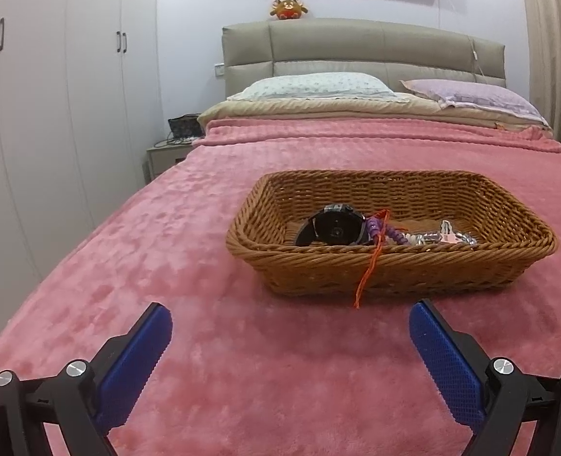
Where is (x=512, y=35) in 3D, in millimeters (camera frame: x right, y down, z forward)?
(1789, -1489, 1413)

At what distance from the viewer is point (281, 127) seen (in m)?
1.034

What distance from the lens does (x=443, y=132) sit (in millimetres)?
962

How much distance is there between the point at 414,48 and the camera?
1.444m

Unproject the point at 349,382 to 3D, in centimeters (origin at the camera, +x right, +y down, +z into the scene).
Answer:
(4.3, 9.7, 16.6)

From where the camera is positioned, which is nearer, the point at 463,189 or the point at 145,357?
the point at 145,357

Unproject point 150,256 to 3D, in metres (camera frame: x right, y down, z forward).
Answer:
(-0.149, 0.033, 0.320)

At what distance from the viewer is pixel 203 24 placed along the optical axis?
161.0 cm

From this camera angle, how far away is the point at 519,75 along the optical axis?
1.547m

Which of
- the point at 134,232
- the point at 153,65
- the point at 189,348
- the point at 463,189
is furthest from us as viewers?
the point at 153,65

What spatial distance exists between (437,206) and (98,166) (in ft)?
4.645

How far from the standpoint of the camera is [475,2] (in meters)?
1.358

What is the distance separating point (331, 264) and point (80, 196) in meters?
1.298

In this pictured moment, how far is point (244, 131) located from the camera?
1.023 m

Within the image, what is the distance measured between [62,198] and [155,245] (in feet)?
3.264

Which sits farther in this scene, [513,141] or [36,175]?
[513,141]

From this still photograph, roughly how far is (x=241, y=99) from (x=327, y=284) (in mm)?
1100

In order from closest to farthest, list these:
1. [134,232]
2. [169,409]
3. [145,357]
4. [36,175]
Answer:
[145,357] → [169,409] → [134,232] → [36,175]

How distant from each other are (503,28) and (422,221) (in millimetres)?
2392

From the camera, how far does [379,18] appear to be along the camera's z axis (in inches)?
60.29

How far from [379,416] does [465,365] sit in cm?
10.3

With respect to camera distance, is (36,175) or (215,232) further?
(36,175)

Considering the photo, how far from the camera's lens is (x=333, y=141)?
0.860 m
